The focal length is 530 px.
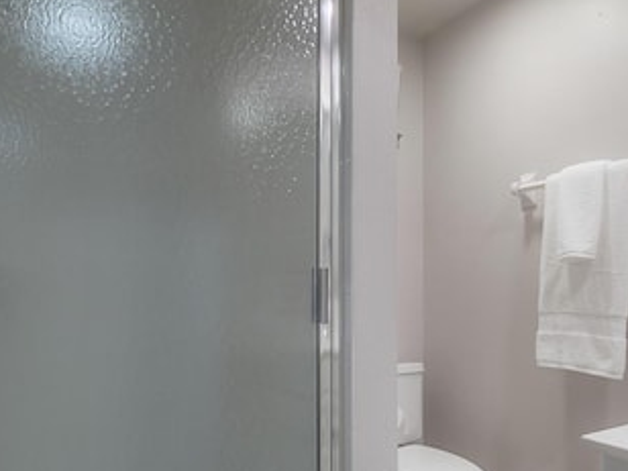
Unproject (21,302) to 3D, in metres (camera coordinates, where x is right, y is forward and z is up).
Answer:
(-0.51, 1.08, -0.13)

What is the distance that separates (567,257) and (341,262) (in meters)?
0.86

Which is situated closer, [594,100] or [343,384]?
[343,384]

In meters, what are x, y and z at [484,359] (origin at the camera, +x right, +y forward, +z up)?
(0.75, 2.19, -0.54)

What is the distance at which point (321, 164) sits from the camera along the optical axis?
1296mm

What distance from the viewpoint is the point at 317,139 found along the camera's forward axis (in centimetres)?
130

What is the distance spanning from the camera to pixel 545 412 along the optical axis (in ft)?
6.14

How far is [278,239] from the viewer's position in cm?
126

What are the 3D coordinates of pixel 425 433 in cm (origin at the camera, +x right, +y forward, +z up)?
(56, 250, -98)

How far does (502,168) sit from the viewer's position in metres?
2.18

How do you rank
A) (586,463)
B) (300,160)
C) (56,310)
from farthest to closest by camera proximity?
1. (586,463)
2. (300,160)
3. (56,310)

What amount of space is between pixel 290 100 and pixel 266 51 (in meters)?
0.12

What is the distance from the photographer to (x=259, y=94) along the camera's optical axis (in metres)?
1.28

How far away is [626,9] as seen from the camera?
1.69m

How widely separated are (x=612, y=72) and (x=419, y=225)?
45.8 inches

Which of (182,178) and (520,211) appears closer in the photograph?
(182,178)

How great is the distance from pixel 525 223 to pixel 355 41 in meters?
1.13

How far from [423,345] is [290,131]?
1.62 meters

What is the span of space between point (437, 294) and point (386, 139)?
4.55 feet

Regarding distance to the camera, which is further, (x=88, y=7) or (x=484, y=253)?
(x=484, y=253)

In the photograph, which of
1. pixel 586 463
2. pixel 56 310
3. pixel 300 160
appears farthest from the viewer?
pixel 586 463

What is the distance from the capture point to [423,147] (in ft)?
8.83

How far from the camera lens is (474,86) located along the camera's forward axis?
7.74 ft
